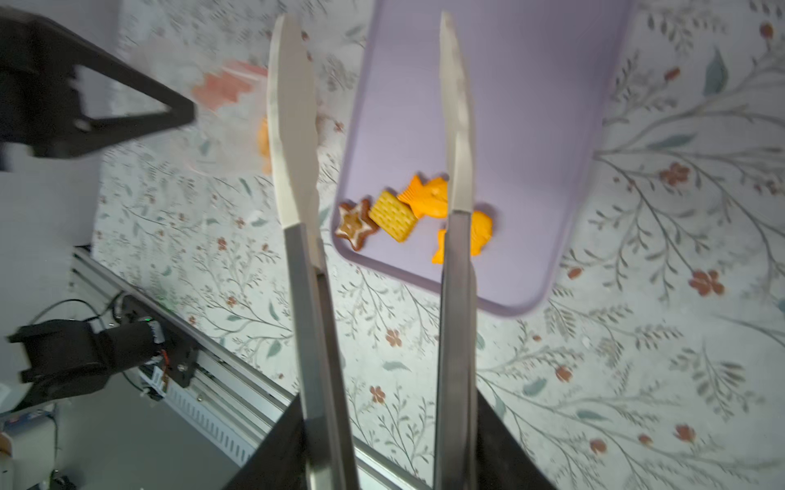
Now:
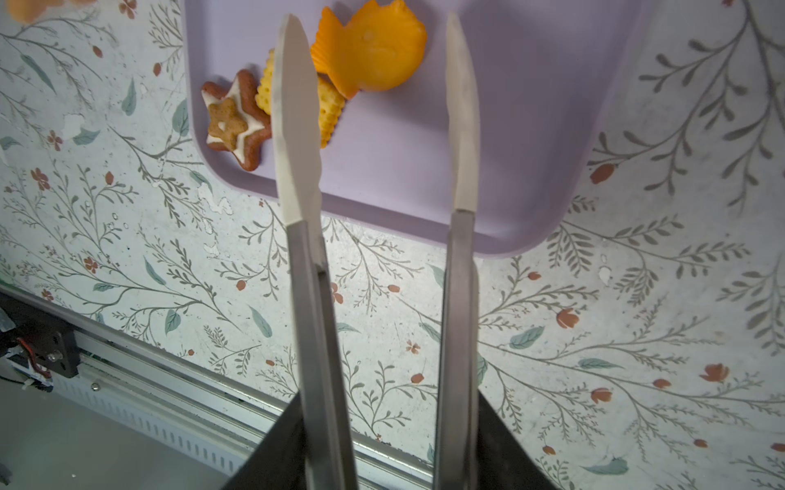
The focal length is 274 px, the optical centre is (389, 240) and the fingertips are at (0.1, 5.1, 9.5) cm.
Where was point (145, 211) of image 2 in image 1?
[281, 269]
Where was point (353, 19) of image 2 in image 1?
[428, 183]
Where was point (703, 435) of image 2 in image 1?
out of view
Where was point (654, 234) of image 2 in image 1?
[615, 316]
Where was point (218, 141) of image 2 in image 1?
[344, 233]
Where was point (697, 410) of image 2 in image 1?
[680, 469]
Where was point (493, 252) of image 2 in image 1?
[506, 315]
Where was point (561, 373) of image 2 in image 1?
[564, 422]
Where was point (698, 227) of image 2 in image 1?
[643, 313]
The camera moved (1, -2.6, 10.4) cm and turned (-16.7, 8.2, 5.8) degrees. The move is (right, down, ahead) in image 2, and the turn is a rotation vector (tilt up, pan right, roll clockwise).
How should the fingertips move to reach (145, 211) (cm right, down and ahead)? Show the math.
In image 1: (281, 269)
Lens distortion: small
Without the rotation = (281, 269) rotated by (16.7, -8.2, -5.8) degrees = (231, 201)
Shift in x = 231 - 145 = 86 px
Pixels from centre = 231 - 389 = -158 px
Depth = (focal length · move right - pixels from centre · move ahead) / shift = (274 · 1 - (-158) · 10.4) / 86 = (274 - (-1643.2)) / 86 = 1917.2 / 86 = 22.3 cm
Right of the camera ≈ -19.9 cm
Down from the camera ≈ -2.2 cm
Offset = (right, down, depth) - fingertips = (-19.9, -2.2, 22.3) - (0.1, 5.1, 9.5) = (-20.0, -7.3, 12.8) cm
Is that point where the fingertips would close? no
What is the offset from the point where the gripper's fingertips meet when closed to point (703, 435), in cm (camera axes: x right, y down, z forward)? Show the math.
In image 1: out of view, so can't triangulate
Estimated depth ≈ 16.8 cm
Right of the camera ≈ 19.3 cm
Down from the camera ≈ 11.3 cm
Offset = (right, down, depth) - fingertips = (19.3, 11.3, 16.8) - (0.1, 5.1, 9.5) = (19.2, 6.2, 7.3) cm
Is that point where the fingertips would close? no
